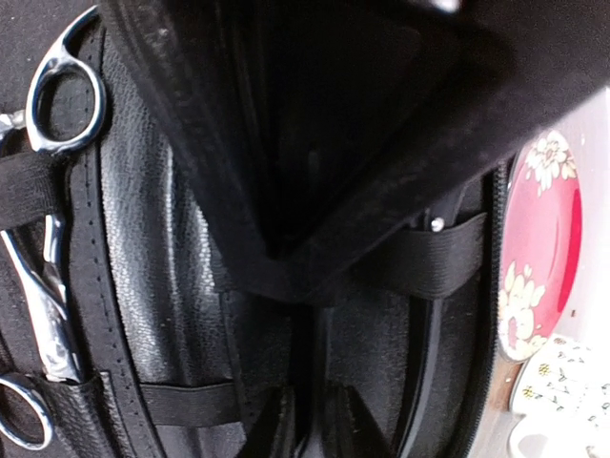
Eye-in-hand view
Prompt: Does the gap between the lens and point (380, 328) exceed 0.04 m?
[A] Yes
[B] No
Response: [A] Yes

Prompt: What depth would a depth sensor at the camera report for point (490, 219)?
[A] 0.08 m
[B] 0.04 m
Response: [A] 0.08 m

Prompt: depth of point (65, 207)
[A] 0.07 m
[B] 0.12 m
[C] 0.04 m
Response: [A] 0.07 m

